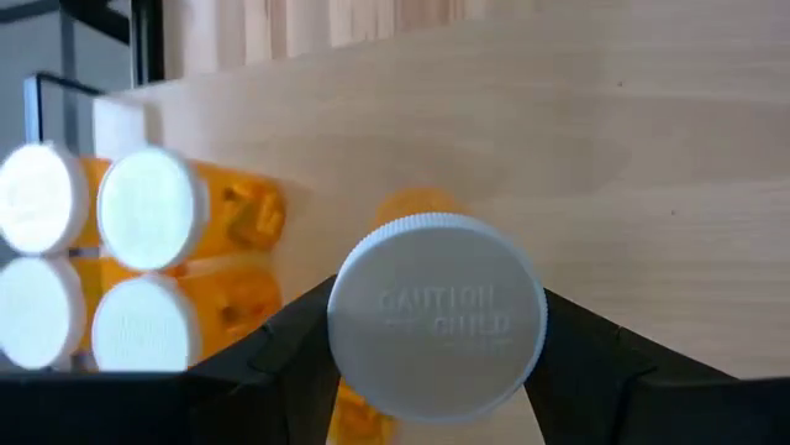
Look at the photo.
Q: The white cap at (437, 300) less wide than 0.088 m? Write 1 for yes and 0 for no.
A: 1
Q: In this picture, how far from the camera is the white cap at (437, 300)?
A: I'd say 3.1 in.
